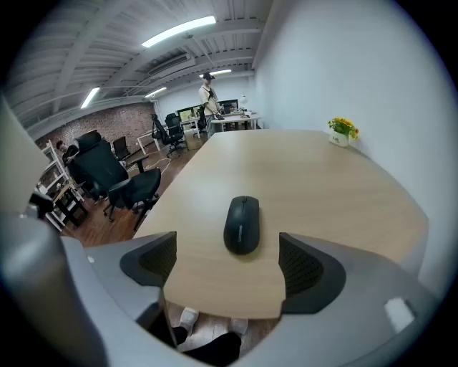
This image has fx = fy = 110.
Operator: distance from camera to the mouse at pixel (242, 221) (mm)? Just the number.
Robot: 160
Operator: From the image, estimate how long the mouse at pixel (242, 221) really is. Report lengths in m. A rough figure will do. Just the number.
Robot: 0.10
